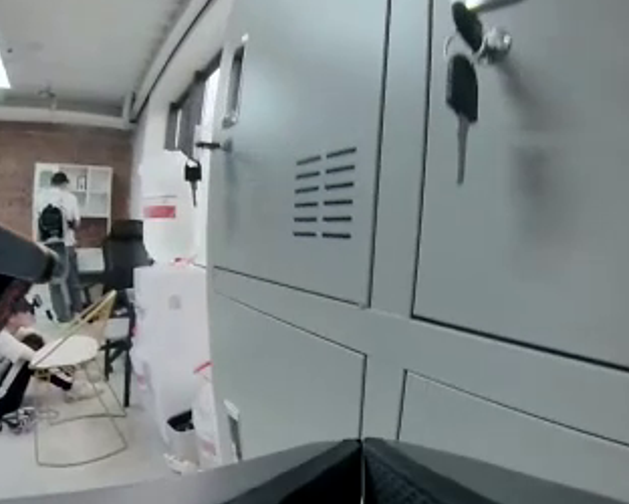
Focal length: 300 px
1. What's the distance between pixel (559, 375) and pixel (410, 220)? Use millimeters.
108 millimetres
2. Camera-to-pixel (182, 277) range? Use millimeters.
1336 millimetres
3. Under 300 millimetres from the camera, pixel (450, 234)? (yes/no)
yes
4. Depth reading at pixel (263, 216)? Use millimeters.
286 millimetres
